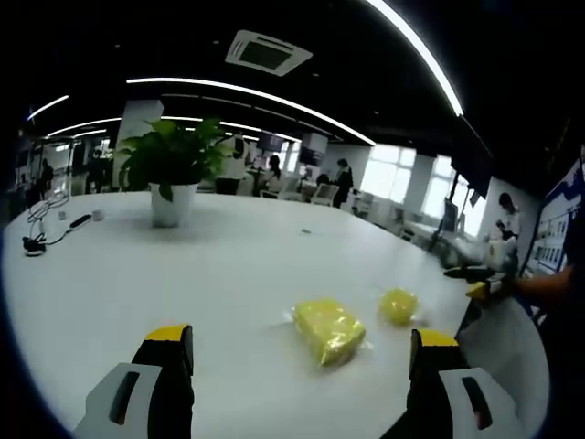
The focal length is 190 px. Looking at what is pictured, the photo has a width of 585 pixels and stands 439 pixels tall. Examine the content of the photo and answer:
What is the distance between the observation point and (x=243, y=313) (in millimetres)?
270

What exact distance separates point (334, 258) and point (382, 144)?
18.715 feet

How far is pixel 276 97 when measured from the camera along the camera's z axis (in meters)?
3.20

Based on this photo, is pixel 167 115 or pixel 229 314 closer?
pixel 229 314

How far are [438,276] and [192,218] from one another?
0.93 meters

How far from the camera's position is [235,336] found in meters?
0.22

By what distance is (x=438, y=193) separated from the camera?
3.77m

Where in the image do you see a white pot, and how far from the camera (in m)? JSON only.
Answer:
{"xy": [172, 208], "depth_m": 0.446}

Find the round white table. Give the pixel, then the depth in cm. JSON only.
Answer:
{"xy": [183, 274], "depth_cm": 30.5}

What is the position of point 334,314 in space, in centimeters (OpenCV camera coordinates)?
(4.5, 10.8, 25.7)

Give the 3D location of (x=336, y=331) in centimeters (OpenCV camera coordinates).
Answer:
(4.4, 11.9, 22.4)

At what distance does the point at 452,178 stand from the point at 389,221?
2.07 meters

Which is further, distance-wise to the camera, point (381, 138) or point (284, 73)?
point (381, 138)

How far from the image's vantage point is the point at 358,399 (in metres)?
0.16

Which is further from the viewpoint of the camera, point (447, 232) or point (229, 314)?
point (447, 232)

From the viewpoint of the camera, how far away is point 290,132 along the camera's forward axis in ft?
19.73

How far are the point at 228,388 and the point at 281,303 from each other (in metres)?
0.18

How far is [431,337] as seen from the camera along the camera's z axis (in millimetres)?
78

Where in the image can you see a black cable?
(41, 240)

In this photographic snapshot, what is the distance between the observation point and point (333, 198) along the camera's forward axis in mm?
3492
